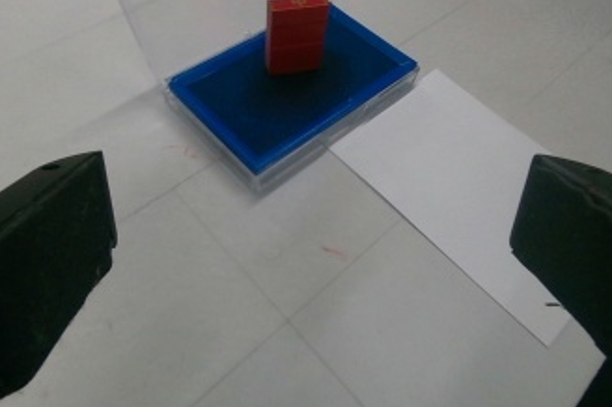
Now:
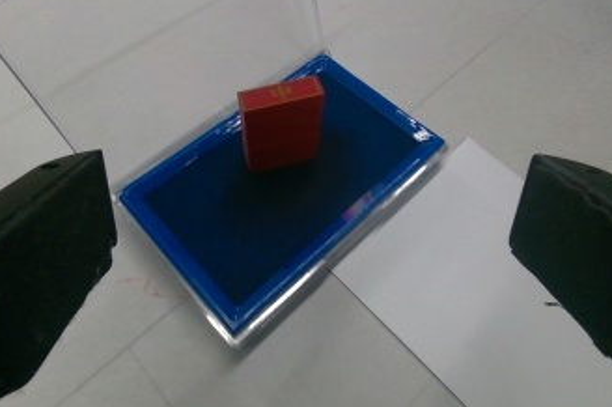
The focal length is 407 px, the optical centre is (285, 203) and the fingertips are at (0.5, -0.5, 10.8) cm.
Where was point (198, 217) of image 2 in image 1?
[230, 100]
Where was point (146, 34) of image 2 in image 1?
out of view
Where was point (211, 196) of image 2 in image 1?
[240, 88]
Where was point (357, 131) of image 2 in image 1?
[351, 53]
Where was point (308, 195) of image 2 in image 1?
[313, 91]
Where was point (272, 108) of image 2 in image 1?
[291, 11]
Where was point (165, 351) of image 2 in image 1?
[201, 192]
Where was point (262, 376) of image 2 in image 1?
[274, 210]
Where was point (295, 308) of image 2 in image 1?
[301, 170]
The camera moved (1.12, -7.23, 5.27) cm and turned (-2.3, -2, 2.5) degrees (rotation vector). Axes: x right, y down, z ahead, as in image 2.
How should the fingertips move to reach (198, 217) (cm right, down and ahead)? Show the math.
In image 1: (230, 100)
Lens distortion: small
Corrected for the turn = (230, 100) rotated by (2.3, 2, -2.5) degrees = (239, 85)
Disparity in y = 85 − 217 = -132 px
Pixels from centre = 85 − 203 = -118 px
Depth = (focal length × move down − pixels from centre × move ahead) / disparity = (407 × (-7.23) − (-118) × 5.27) / (-132) = (-2942.61 − (-621.86)) / (-132) = -2320.75 / (-132) = 17.6 cm
Right of the camera = (x − centre x) × depth / focal length = (198 − 285) × 17.6 / 407 = -3.8 cm
Down from the camera = (y − centre y) × depth / focal length = (217 − 203) × 17.6 / 407 = 0.6 cm
Offset = (right, down, depth) − fingertips = (-3.8, 0.6, 17.6) − (0.5, -0.5, 10.8) = (-4.3, 1.1, 6.8) cm
Would the fingertips close on that exact spot? no
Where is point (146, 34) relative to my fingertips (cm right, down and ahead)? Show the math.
In image 1: out of view, so can't triangulate
Depth ≈ 18.2 cm
Right of the camera = (x − centre x) × depth / focal length = (146 − 285) × 18.2 / 407 = -6.2 cm
Down from the camera = (y − centre y) × depth / focal length = (34 − 203) × 18.2 / 407 = -7.6 cm
Offset = (right, down, depth) − fingertips = (-6.2, -7.6, 18.2) − (0.5, -0.5, 10.8) = (-6.7, -7.1, 7.4) cm
Would the fingertips close on that exact spot? no
